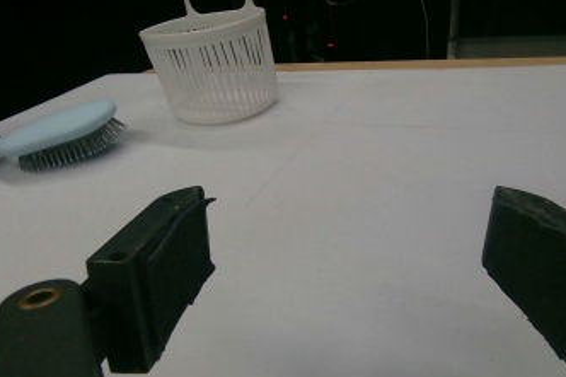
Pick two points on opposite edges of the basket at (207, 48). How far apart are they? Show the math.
Real size ≈ 11.7 cm
Opposite edges: (155, 67), (270, 46)
Size in pixels = √((270 - 155)² + (67 - 46)²) = 117 px
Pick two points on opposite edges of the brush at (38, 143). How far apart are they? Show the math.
Real size ≈ 4.7 cm
Opposite edges: (31, 121), (47, 168)
Size in pixels = √((47 - 31)² + (168 - 121)²) = 50 px
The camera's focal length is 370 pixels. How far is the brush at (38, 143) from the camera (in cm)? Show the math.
Distance = focal length × real size / size in pixels = 370 × 4.7 / 50 = 34.8 cm
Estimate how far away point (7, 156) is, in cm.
34.3
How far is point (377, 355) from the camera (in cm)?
15.6
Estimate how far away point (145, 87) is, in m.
0.56
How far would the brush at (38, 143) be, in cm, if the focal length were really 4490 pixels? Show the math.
Distance = focal length × real size / size in pixels = 4490 × 4.7 / 50 = 422.1 cm
